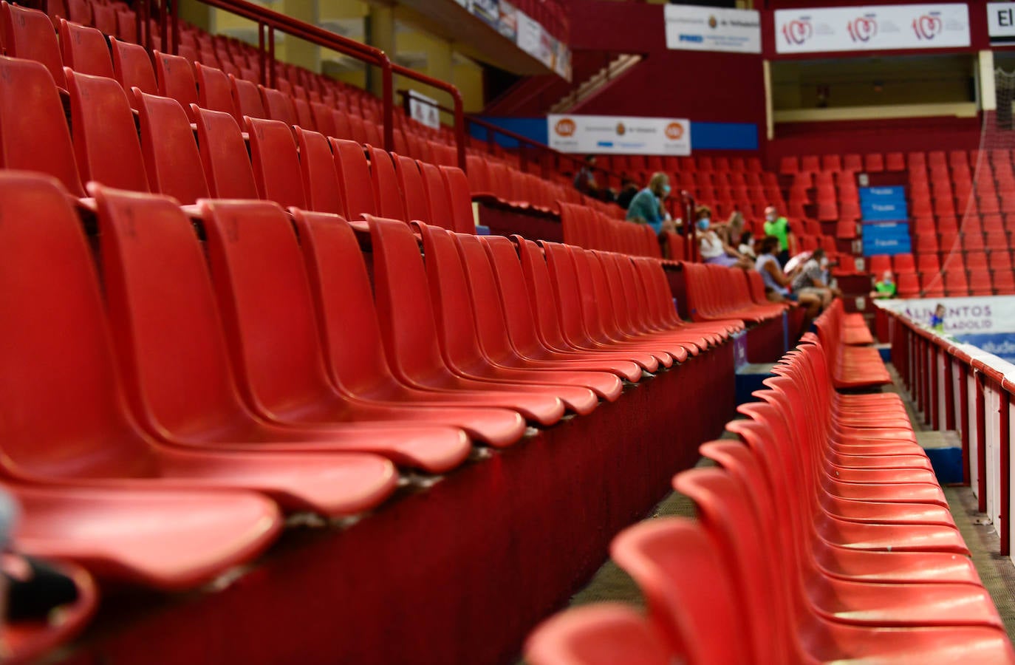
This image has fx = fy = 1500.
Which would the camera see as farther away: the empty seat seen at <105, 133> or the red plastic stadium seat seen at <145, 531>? That would be the empty seat.
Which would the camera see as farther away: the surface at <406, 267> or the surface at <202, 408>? That would be the surface at <406, 267>.
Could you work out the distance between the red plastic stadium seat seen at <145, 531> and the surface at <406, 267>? Best guess: 1.09 m.
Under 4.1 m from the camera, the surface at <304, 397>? Yes.
